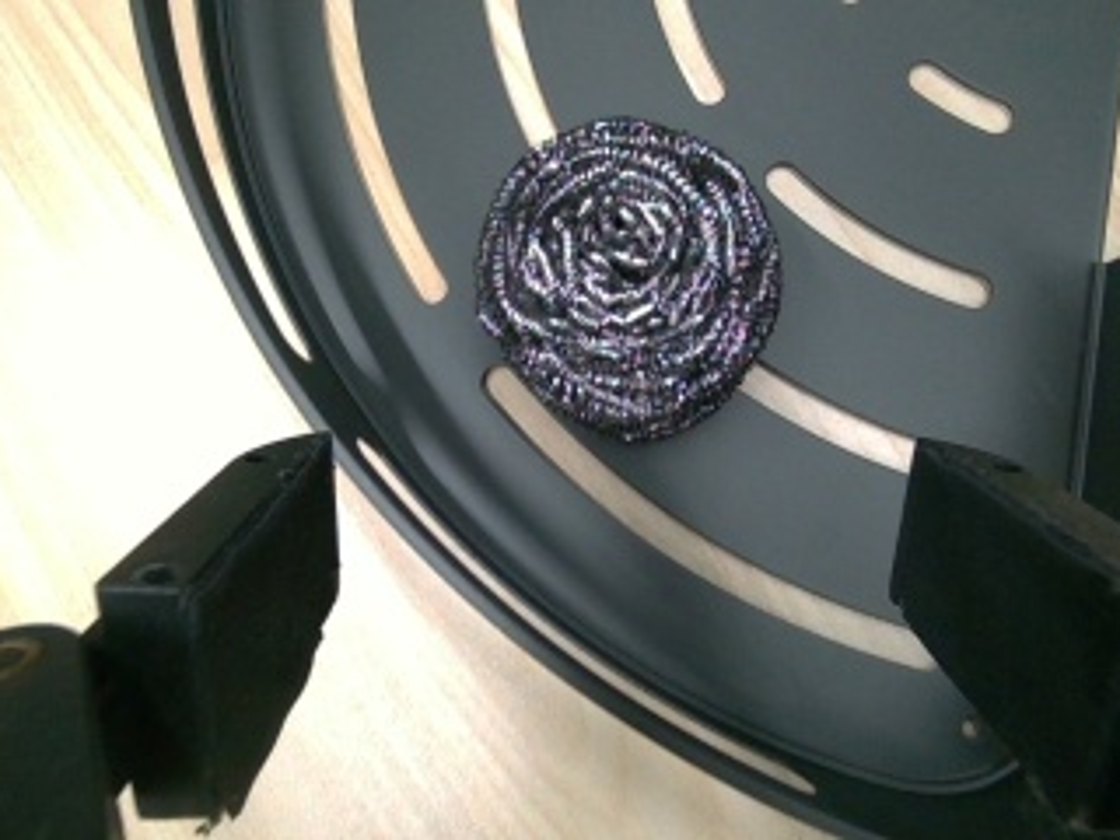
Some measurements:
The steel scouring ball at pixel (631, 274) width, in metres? 0.058 metres
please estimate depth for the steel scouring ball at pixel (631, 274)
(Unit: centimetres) 14.0 centimetres
